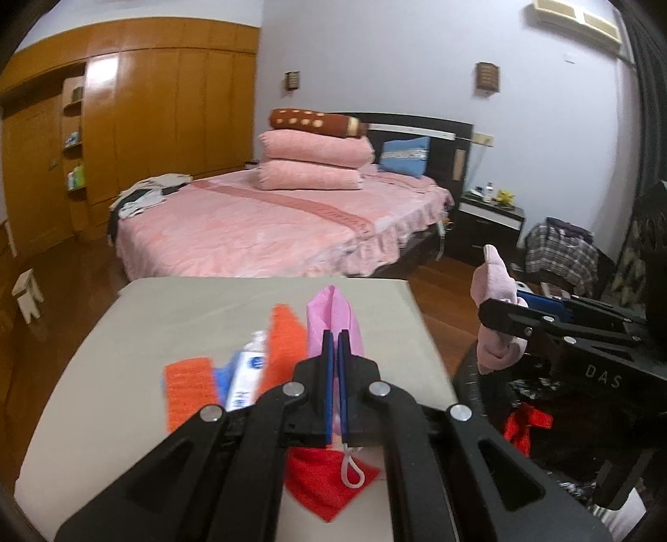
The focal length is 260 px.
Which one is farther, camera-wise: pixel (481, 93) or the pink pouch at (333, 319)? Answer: Pixel (481, 93)
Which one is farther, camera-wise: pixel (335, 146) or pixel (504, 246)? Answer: Pixel (504, 246)
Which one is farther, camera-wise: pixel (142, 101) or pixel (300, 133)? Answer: Pixel (142, 101)
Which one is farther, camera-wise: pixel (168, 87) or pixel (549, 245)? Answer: Pixel (168, 87)
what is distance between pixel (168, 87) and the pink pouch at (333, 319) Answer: 3.36 meters
